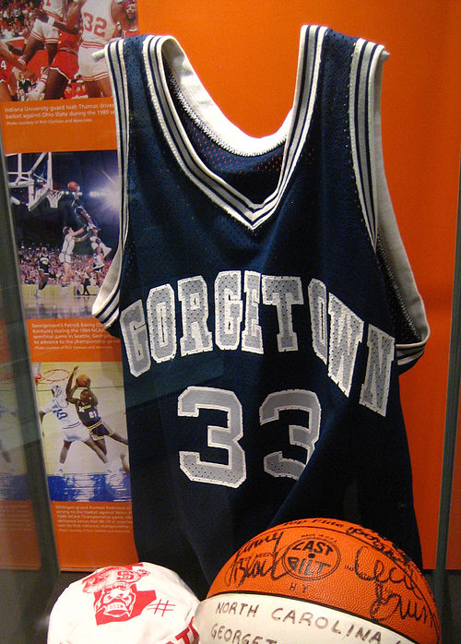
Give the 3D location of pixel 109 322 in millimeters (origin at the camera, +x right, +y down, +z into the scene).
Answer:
(-199, 1, 863)

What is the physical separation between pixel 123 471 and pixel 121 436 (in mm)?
75

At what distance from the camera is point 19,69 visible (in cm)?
90

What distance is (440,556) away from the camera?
104cm

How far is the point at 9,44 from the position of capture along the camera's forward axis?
892mm

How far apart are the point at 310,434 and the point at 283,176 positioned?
373 millimetres

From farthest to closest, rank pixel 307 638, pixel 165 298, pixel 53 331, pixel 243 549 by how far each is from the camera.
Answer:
pixel 53 331 → pixel 165 298 → pixel 243 549 → pixel 307 638

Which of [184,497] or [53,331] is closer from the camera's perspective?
[184,497]

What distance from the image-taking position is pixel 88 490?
109 cm

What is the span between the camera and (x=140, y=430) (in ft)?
2.84

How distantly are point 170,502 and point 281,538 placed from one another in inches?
11.9

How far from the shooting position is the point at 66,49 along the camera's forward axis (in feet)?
2.92

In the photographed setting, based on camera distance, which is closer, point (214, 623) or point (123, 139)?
point (214, 623)

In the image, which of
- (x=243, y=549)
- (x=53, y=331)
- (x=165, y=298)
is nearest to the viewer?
(x=243, y=549)

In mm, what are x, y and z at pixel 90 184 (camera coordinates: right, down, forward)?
(-251, -246, 945)

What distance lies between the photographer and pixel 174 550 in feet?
2.96

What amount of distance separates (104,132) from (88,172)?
75 mm

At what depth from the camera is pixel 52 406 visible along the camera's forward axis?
1.06 m

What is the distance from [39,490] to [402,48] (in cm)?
105

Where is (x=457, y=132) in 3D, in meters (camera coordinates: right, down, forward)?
(0.37, -0.31, 0.86)

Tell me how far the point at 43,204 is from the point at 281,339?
1.70 feet

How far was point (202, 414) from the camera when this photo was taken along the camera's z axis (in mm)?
821

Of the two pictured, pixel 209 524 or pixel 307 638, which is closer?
pixel 307 638
